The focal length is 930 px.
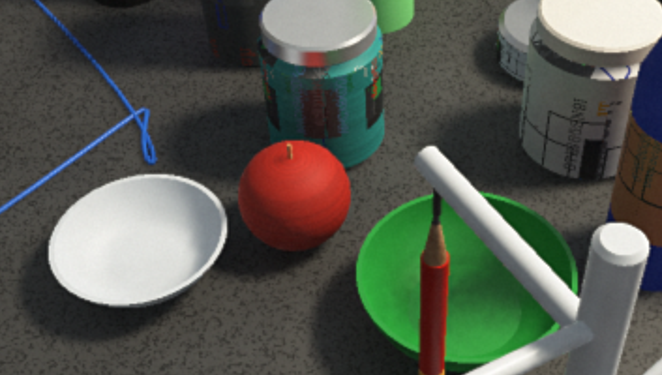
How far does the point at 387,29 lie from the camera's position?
74.0 centimetres

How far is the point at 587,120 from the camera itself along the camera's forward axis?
57.1 centimetres

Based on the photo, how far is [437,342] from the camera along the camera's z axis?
39.5 centimetres

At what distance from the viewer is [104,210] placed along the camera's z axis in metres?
0.596

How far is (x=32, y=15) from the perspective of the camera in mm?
783

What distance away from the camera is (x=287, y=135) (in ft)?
2.017

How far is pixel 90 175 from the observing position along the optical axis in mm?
645
